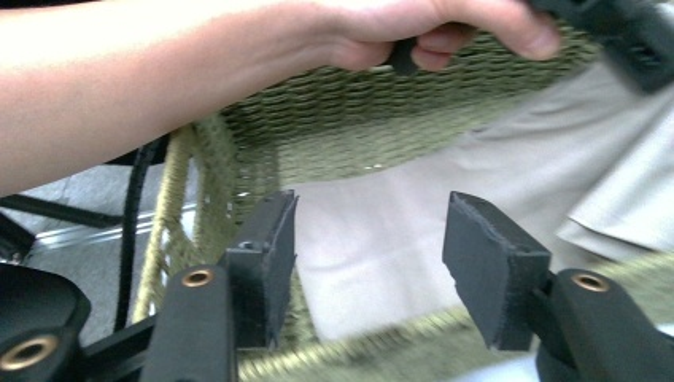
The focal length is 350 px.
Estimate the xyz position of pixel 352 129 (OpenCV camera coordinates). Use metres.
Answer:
(0.018, -0.068, 0.378)

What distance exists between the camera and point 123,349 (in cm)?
6.4

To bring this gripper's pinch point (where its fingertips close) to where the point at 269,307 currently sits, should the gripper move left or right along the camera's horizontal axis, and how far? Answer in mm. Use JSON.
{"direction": "left", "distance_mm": 23}

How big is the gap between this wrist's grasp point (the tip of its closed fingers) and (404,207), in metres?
0.200

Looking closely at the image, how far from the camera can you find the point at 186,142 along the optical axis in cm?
23.6

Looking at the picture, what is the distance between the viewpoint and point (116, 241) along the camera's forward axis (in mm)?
1154

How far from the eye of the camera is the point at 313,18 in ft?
0.598

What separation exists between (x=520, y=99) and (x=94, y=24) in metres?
0.388

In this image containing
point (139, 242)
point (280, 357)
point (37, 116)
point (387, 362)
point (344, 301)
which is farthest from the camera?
point (139, 242)

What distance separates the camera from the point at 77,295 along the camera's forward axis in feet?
0.834

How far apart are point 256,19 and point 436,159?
0.711ft

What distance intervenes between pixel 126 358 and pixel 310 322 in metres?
0.206

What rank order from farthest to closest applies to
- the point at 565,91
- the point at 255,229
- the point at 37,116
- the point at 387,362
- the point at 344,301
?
the point at 565,91, the point at 344,301, the point at 37,116, the point at 387,362, the point at 255,229

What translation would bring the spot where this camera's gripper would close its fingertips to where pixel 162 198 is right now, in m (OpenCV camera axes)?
(-0.107, -0.005, 0.082)

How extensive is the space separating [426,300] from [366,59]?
172 mm

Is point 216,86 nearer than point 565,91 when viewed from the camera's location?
Yes

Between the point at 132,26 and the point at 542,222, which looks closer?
the point at 132,26

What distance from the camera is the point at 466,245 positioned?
0.090 meters

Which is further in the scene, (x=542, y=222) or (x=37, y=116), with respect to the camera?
(x=542, y=222)

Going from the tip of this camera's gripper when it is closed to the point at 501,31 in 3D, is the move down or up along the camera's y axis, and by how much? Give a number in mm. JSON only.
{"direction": "up", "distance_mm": 85}

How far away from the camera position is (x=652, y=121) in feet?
0.970

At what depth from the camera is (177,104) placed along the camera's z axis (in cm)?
20.5

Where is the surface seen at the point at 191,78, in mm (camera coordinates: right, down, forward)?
(-83, -65, 197)

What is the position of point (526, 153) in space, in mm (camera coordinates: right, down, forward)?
(182, -36, 326)

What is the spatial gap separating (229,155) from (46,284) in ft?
0.562

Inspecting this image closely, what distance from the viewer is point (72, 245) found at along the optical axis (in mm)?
1162

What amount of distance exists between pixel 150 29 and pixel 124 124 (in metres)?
0.057
